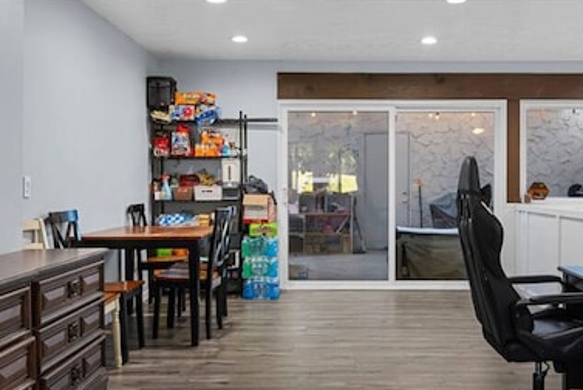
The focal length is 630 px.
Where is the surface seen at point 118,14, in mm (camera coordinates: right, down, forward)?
(-1431, -1499, 5353)

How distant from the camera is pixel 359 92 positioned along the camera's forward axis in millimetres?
7063

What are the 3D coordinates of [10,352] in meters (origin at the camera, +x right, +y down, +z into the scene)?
(-1.14, 0.64, 2.66)

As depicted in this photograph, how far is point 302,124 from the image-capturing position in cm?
722

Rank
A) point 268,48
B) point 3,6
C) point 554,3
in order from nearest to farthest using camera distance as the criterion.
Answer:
point 3,6, point 554,3, point 268,48

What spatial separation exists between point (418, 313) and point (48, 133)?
137 inches

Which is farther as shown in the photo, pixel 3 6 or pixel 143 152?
pixel 143 152

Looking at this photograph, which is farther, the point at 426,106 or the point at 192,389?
the point at 426,106

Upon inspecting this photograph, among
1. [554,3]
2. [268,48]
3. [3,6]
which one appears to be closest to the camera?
[3,6]

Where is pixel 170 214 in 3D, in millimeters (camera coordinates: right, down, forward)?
(-1313, 210, 7054)

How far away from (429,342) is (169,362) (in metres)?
1.90

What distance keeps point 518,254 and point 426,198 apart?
1183 mm

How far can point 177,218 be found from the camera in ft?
21.4

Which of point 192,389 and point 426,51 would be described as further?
point 426,51

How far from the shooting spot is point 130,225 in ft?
20.6

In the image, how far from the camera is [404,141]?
7129 millimetres

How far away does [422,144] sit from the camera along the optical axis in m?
7.12

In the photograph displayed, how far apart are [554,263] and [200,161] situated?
3.85 m

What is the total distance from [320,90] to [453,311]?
9.31 ft

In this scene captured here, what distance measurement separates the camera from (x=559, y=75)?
6901 mm

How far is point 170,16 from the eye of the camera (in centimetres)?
534

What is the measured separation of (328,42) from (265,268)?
2.39 meters

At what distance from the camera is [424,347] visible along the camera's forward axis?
4611mm
